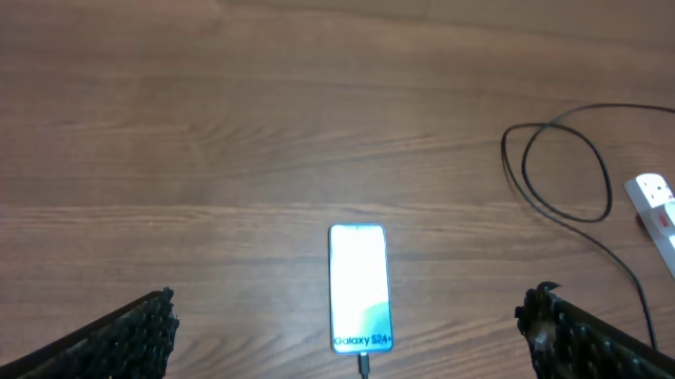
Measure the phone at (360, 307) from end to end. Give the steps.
True size ≈ 15.7 cm
Edges: (358, 225), (362, 352)
Apparent size = sqrt((362 - 358)^2 + (352 - 225)^2) = 127 px
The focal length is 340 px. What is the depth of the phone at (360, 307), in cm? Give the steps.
Depth = focal length * true size / apparent size = 340 * 15.7 / 127 = 42.0 cm
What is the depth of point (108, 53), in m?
0.505
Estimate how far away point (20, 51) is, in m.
0.481
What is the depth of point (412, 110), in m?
0.566
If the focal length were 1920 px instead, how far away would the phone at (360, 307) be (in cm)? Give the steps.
Depth = focal length * true size / apparent size = 1920 * 15.7 / 127 = 237.4 cm
